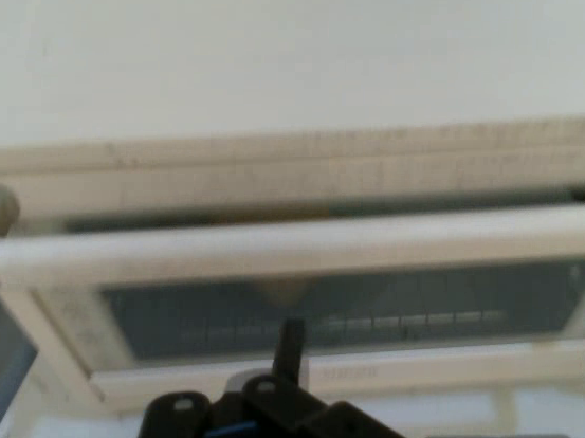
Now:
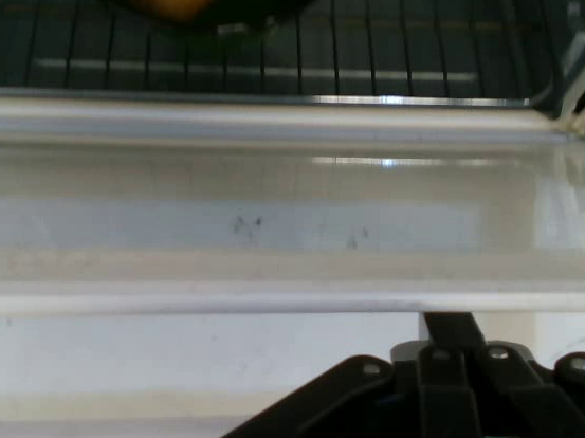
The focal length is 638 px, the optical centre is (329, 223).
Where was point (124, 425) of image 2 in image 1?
out of view
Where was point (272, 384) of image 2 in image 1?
out of view
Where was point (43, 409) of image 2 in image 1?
out of view
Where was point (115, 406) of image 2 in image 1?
out of view
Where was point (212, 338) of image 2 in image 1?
out of view
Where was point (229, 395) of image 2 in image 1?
out of view
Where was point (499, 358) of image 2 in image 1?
on the gripper
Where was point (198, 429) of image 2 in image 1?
out of view
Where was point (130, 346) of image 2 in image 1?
out of view
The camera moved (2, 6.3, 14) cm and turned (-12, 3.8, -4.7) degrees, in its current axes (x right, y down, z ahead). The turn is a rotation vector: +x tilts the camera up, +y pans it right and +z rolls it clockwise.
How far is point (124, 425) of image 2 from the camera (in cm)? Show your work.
In image 1: out of view, so can't triangulate
Depth by eye ≈ 35.1 cm
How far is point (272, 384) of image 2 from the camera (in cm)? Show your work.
In image 1: out of view, so can't triangulate
Depth by eye ≈ 36.4 cm
